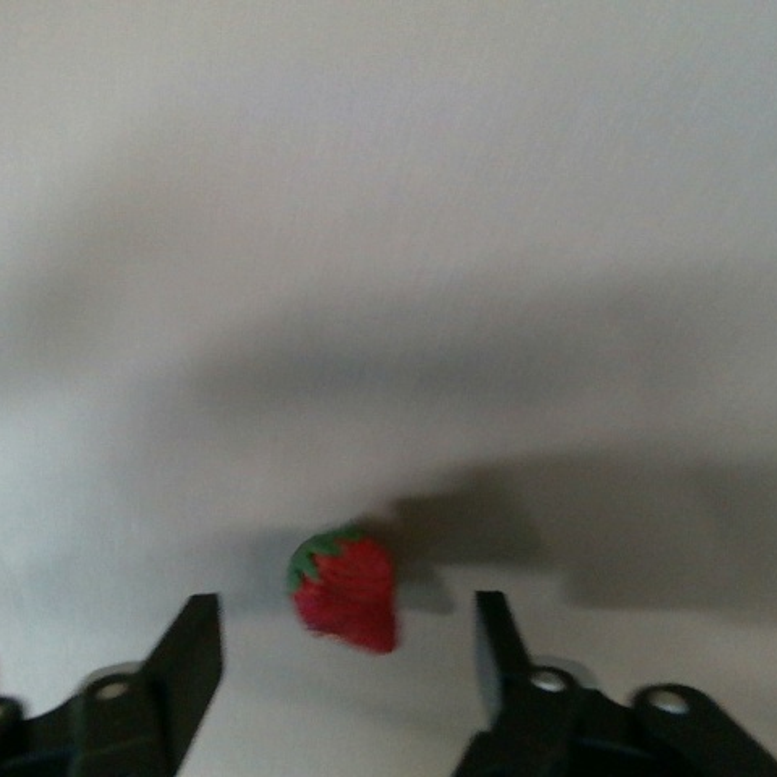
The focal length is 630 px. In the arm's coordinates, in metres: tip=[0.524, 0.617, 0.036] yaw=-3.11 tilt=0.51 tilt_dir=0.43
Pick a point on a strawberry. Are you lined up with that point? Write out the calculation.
Strawberry: at (348, 591)
Going straight down, the gripper lands at: (383, 578)
Gap right in the picture ≈ -0.008 m
Gap up in the picture ≈ -0.003 m
Picture right, in the arm's axes = (cos(yaw), sin(yaw)) = (cos(-3.11), sin(-3.11)) = (-1.000, -0.032)
Picture up, in the arm's axes = (-sin(yaw), cos(yaw)) = (0.032, -1.000)
Move = gap right · picture right + gap up · picture up = -0.008 · (-1.000, -0.032) + (-0.003) · (0.032, -1.000) = (0.008, 0.003) m
New position = tip + move = (0.524, 0.617) + (0.008, 0.003) = (0.532, 0.620) m
Length of the move = √(0.008² + 0.003²) = 0.009 m
Lined up (within 0.02 m)? 0.009 < 0.02, so yes
